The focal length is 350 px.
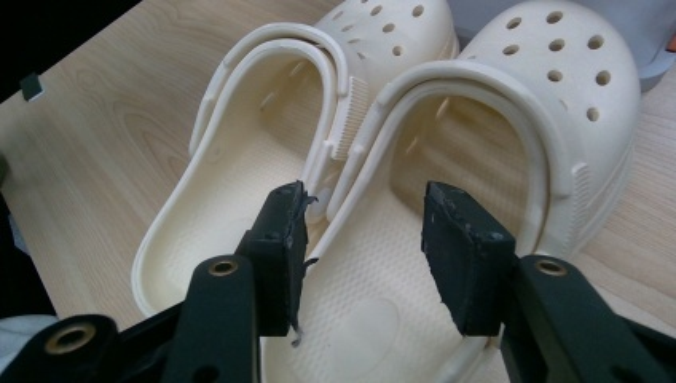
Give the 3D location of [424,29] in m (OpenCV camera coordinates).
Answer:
(0.051, -0.094, 0.201)

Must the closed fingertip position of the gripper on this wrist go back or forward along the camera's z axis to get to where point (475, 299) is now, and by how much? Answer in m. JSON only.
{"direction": "back", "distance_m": 0.037}

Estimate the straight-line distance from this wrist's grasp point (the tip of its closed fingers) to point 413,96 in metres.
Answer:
0.052

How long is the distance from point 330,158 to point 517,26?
12.3 centimetres

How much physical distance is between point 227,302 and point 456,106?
222 millimetres

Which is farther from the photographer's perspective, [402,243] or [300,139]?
[300,139]

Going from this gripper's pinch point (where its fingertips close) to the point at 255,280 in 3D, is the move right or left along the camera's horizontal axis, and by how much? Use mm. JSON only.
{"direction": "left", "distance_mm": 26}

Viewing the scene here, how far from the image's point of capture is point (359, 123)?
159 millimetres

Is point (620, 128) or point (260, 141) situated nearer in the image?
point (620, 128)

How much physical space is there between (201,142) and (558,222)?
173 mm

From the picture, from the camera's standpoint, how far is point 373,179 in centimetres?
15.6

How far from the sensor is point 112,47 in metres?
0.397

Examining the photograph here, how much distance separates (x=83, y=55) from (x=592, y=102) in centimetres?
49.7

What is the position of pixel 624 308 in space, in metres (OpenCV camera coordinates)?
(0.136, 0.056, 0.164)

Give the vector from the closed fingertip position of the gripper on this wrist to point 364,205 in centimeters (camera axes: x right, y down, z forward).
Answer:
(0.4, 0.0, 5.5)

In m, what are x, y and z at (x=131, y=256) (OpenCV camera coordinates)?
(-0.146, 0.046, 0.245)

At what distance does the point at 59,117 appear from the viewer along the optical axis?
352 millimetres

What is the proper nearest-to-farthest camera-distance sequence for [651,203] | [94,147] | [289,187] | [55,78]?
[289,187]
[651,203]
[94,147]
[55,78]

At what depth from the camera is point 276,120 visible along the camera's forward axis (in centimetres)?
24.3

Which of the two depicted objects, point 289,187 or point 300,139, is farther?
point 300,139

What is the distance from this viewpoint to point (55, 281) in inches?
9.83

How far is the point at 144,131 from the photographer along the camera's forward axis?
309 millimetres

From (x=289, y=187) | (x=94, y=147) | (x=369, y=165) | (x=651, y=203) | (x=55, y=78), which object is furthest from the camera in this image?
(x=55, y=78)

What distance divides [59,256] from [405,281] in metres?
0.258

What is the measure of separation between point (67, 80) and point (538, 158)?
46.9 centimetres

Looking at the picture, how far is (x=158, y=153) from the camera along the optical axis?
29.0 cm

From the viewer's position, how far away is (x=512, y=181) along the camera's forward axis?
0.681 feet
